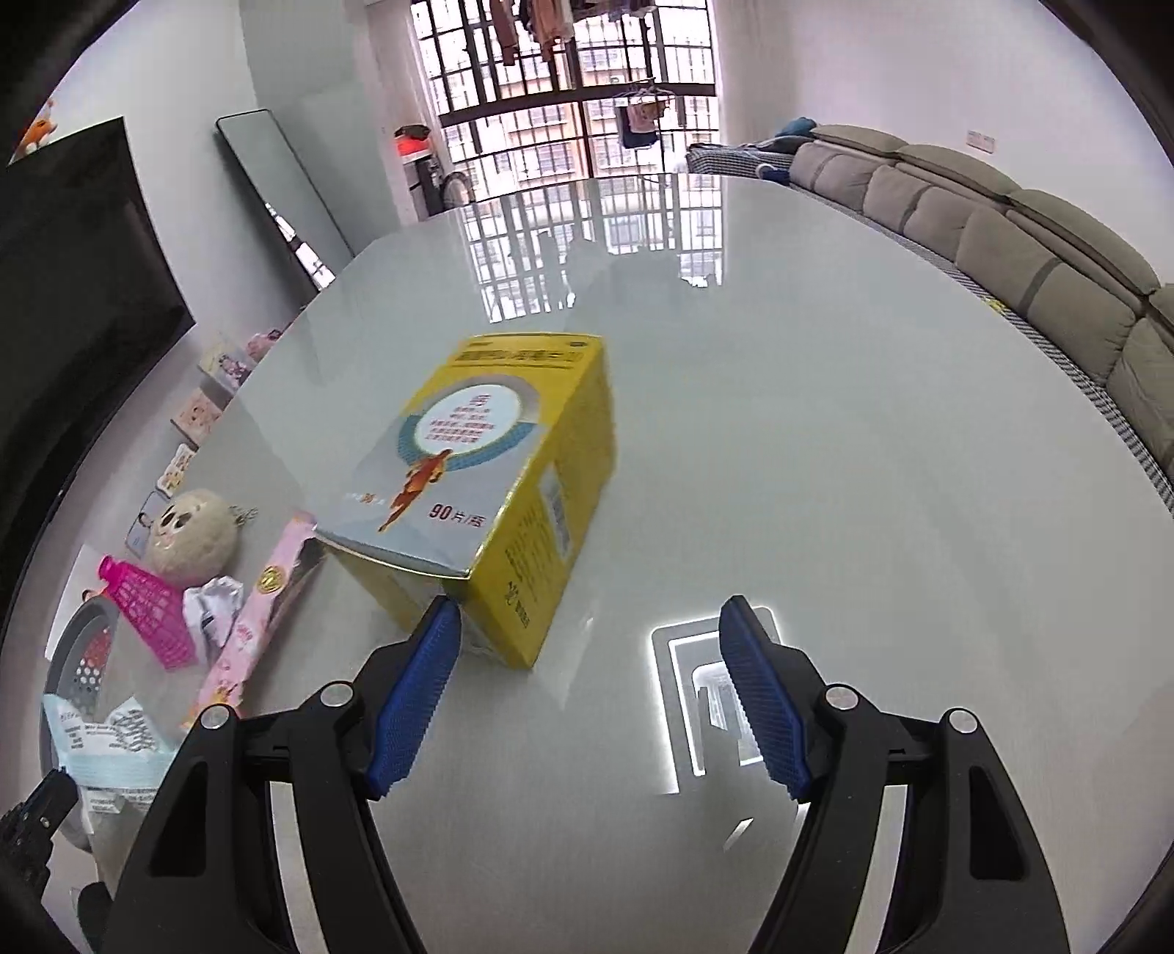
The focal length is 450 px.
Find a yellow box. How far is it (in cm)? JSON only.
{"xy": [513, 500], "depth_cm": 11.2}
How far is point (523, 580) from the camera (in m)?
0.126
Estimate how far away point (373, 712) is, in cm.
7.0
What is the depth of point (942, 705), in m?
0.110
